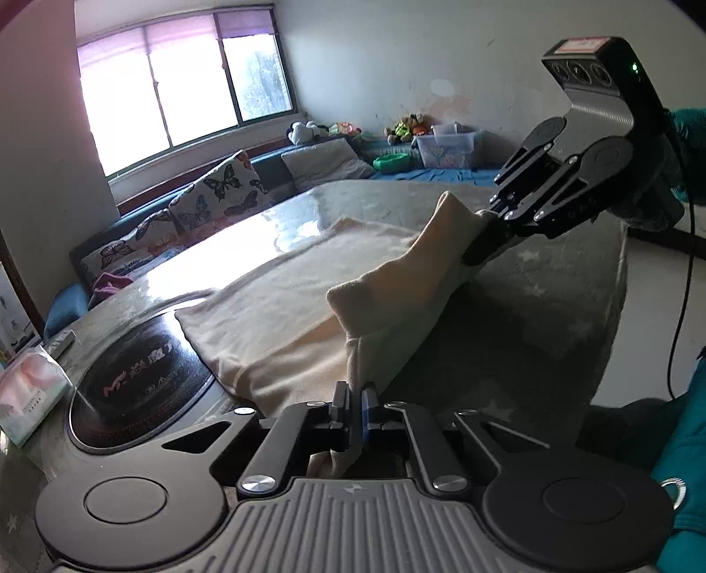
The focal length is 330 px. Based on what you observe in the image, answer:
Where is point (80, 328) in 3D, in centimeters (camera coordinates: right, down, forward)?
(-49.4, 2.8, 43.9)

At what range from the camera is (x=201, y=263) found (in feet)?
1.692

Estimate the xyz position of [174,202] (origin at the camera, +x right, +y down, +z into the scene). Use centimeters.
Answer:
(-105.9, -64.4, 164.2)

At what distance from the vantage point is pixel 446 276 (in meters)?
0.214

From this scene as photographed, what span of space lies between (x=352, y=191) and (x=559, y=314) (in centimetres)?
55.6

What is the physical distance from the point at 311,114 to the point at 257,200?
5.239 ft

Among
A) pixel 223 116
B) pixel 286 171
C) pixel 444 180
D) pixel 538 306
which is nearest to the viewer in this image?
pixel 538 306

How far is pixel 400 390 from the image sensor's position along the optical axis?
209 millimetres

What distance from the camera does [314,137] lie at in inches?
91.80

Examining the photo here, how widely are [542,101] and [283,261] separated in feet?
6.798

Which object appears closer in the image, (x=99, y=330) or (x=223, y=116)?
(x=99, y=330)

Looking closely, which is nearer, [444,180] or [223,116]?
[444,180]

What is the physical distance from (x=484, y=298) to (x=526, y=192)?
0.099 metres

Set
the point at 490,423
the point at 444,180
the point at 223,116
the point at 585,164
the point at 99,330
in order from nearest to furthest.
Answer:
the point at 490,423 → the point at 585,164 → the point at 99,330 → the point at 444,180 → the point at 223,116

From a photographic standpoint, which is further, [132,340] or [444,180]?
[444,180]

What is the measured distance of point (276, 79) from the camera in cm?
267.3

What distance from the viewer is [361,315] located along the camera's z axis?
0.173m

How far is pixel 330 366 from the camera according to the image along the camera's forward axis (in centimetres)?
21.1

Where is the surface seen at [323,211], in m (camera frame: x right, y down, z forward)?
(-0.060, -0.191, 0.601)

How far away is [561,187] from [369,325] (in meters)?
0.152

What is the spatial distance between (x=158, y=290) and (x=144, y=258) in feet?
4.417

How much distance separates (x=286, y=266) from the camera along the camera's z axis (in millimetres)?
402

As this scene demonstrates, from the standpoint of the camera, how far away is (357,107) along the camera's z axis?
249.2cm
